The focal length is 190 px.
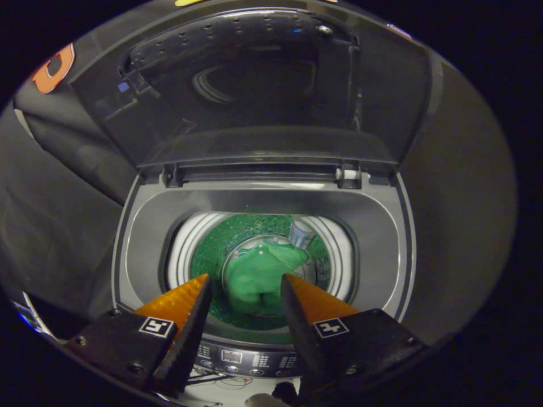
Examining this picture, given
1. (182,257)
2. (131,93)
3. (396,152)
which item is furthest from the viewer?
(182,257)

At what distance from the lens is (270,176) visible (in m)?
0.24

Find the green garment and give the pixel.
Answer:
(259,277)

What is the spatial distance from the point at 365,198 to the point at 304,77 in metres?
0.17

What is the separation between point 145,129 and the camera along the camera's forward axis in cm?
18.2

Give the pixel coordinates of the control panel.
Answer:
[245,358]

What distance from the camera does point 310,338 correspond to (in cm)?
6.2

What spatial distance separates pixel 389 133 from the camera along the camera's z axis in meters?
0.18

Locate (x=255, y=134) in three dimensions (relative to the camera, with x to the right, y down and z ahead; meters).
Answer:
(-0.016, -0.093, 0.202)

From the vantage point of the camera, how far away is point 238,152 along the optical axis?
230mm

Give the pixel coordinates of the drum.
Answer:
[218, 248]

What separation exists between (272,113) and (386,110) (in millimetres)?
129

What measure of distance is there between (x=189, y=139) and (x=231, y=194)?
0.10m

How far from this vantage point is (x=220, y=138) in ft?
0.68

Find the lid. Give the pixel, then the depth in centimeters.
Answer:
(268, 90), 14.6 centimeters

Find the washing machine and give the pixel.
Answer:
(381,226)

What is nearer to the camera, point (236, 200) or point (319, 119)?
point (319, 119)

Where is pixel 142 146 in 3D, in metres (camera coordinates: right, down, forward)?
(-0.185, -0.100, 0.211)

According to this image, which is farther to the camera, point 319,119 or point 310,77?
point 319,119

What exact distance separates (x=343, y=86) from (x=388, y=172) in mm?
161

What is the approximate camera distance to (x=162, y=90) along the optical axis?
0.13 metres

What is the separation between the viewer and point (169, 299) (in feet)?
0.30
